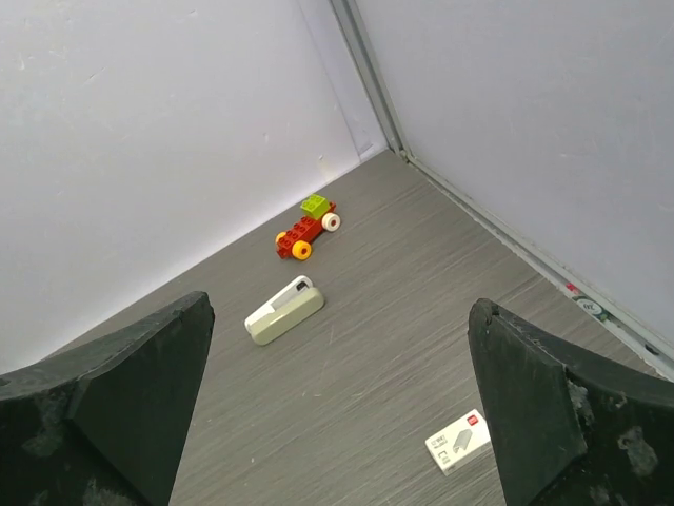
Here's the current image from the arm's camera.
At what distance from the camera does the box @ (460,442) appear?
390 millimeters
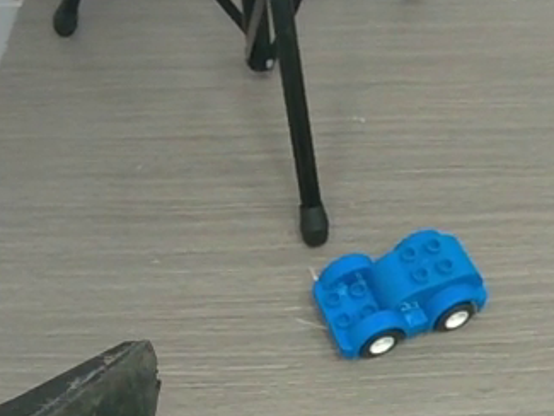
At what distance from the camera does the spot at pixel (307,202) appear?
464 millimeters
